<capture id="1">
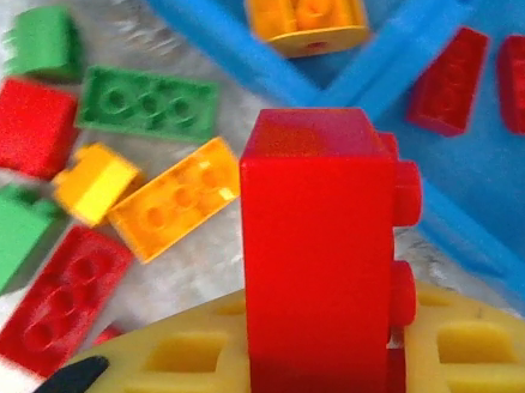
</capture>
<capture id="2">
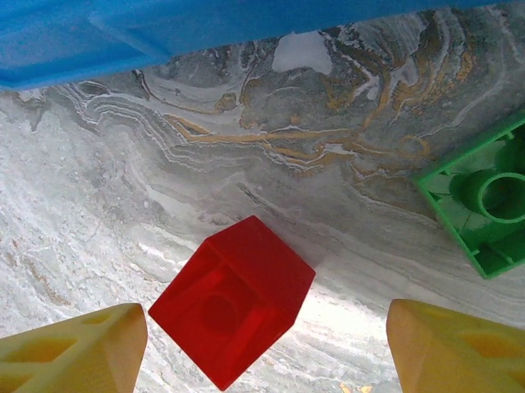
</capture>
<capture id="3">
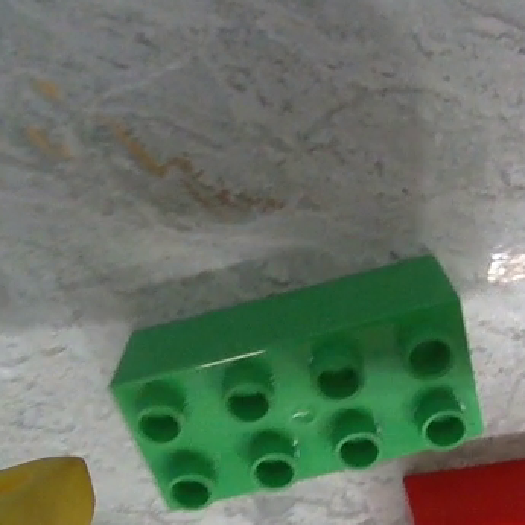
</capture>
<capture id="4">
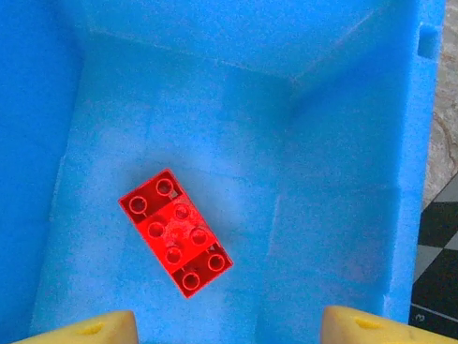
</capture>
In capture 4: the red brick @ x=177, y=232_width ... 3.1 cm
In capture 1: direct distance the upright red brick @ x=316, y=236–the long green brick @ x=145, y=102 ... 20.6 cm
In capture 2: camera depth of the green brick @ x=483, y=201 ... 9.0 cm
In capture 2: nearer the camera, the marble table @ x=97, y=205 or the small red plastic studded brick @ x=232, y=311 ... The small red plastic studded brick
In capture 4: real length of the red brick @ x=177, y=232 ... 6.3 cm
